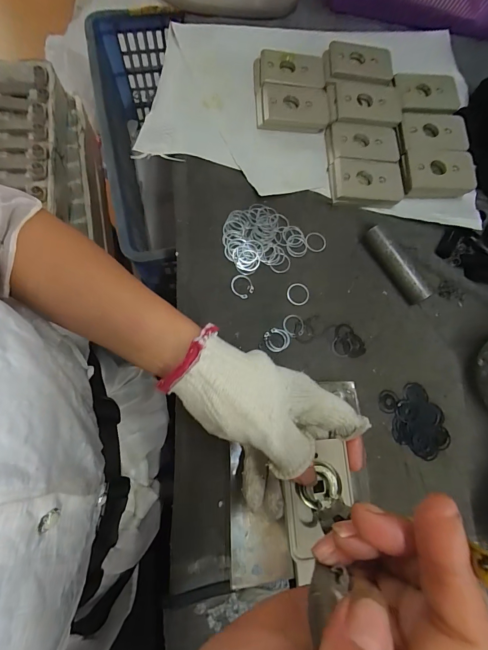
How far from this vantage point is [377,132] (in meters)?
0.380

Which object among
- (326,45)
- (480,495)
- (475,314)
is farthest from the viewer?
(326,45)

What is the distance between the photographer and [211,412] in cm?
21.8

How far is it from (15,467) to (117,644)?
0.291 meters

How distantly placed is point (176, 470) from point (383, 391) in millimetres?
213

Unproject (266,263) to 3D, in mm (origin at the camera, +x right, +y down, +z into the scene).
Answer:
(24, -66, 349)

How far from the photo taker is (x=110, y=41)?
0.607 m

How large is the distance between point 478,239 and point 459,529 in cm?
36.7

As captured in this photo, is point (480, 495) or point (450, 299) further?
point (450, 299)

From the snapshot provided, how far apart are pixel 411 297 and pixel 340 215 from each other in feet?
0.395

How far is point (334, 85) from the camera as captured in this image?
0.385m

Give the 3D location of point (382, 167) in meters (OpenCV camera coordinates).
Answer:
(0.157, -0.178, 0.371)

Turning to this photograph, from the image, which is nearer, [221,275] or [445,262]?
[221,275]

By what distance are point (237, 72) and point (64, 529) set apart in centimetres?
48.6

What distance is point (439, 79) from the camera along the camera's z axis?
39.5 centimetres

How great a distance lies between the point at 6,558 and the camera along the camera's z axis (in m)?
0.153

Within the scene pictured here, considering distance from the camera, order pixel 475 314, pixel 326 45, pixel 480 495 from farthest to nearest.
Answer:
pixel 326 45, pixel 475 314, pixel 480 495

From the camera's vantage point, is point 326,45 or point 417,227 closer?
point 417,227

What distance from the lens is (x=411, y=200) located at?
379mm

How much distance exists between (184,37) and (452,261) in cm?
42.3

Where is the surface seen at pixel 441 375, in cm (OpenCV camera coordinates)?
(20.5, 5.2, 34.0)

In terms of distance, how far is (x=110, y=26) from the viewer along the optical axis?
58.0 centimetres

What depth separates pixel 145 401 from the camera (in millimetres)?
365
